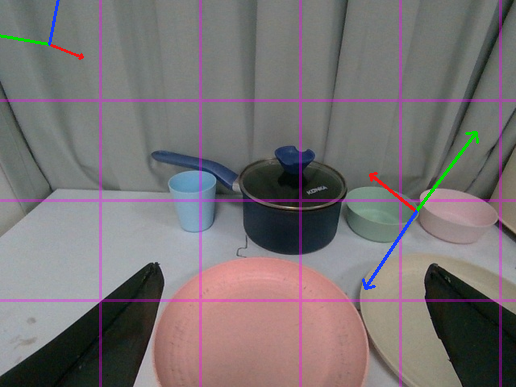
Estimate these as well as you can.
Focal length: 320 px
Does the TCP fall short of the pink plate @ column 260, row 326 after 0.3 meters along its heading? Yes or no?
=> no
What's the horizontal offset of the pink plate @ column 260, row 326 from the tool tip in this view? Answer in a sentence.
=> Compared with the fingertips, the pink plate @ column 260, row 326 sits off to the side by 0.006 meters left.
